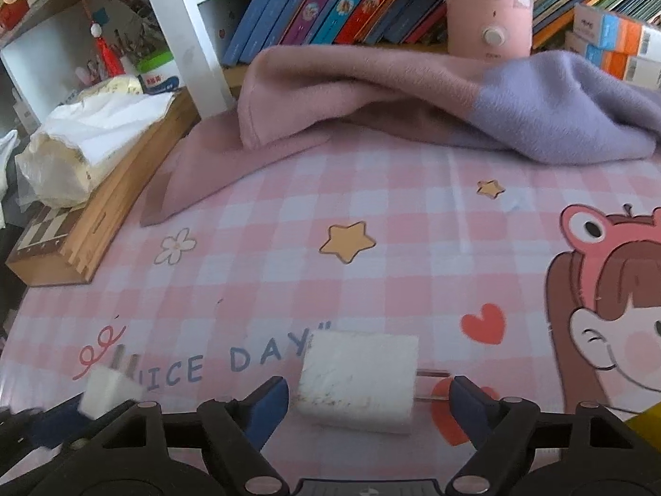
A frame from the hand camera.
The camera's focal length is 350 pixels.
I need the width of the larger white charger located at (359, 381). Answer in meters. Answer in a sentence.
The estimated width of the larger white charger located at (359, 381) is 0.05 m.
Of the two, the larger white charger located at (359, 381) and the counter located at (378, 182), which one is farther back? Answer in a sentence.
In this photo, of the larger white charger located at (359, 381) and the counter located at (378, 182), the more distant one is the counter.
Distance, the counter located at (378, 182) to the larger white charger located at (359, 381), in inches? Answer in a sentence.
distance from the counter located at (378, 182) to the larger white charger located at (359, 381) is roughly 7 in
